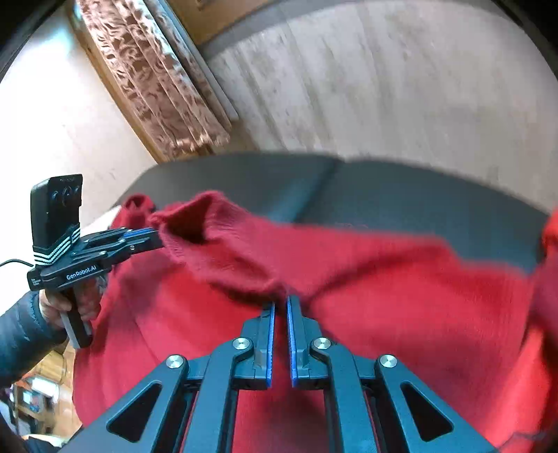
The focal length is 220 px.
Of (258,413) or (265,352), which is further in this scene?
(258,413)

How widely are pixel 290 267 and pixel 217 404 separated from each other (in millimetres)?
129

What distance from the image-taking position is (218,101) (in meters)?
0.456

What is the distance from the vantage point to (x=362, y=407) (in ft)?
0.152

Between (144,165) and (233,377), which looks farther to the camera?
(144,165)

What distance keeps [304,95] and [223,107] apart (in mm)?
219

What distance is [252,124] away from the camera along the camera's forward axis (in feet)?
1.893

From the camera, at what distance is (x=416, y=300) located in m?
0.128

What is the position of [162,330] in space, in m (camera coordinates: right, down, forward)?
(-0.113, 0.084, 0.175)

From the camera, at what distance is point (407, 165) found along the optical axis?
0.229m

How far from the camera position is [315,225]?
8.99 inches

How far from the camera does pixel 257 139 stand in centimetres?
62.0

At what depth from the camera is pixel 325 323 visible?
13.8 centimetres

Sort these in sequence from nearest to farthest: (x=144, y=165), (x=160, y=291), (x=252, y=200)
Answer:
(x=160, y=291)
(x=252, y=200)
(x=144, y=165)

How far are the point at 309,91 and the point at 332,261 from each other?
446 millimetres

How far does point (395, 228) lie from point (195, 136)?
1.862 feet

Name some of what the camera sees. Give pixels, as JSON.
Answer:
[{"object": "dark sleeve", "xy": [21, 335]}]

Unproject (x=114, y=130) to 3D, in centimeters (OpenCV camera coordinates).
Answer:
(-113.7, -76.9, 100.9)
